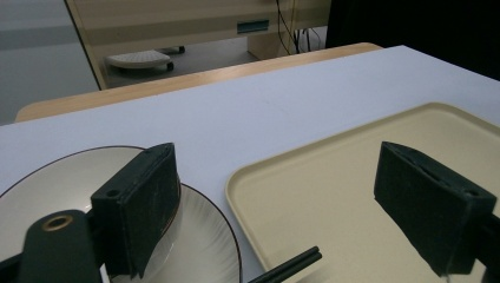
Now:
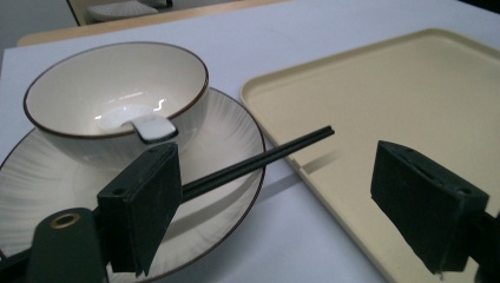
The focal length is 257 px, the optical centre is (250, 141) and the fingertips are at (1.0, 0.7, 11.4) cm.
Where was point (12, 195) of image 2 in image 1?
out of view
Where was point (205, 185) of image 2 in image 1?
out of view
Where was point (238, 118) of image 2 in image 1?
[218, 227]
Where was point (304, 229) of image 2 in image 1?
out of view
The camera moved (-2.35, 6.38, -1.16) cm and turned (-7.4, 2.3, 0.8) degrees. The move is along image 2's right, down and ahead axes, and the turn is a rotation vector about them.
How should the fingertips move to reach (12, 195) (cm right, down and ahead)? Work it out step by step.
In image 1: out of view, so can't triangulate
Depth: about 16.8 cm
Right of the camera = (x - centre x) * depth / focal length = (12 - 250) * 16.8 / 257 = -15.6 cm
Down from the camera = (y - centre y) * depth / focal length = (195 - 141) * 16.8 / 257 = 3.5 cm
From the fingertips = (right, down, depth) - fingertips = (-15.6, 3.5, 16.8) - (1.0, 0.7, 11.4) = (-16.6, 2.8, 5.4) cm
Between the fingers? no
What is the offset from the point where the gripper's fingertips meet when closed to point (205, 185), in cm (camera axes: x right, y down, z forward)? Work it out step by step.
In image 1: out of view, so can't triangulate
Depth: about 15.4 cm
Right of the camera = (x - centre x) * depth / focal length = (205 - 250) * 15.4 / 257 = -2.7 cm
Down from the camera = (y - centre y) * depth / focal length = (185 - 141) * 15.4 / 257 = 2.6 cm
From the fingertips = (right, down, depth) - fingertips = (-2.7, 2.6, 15.4) - (1.0, 0.7, 11.4) = (-3.7, 1.9, 4.0) cm
Between the fingers? no
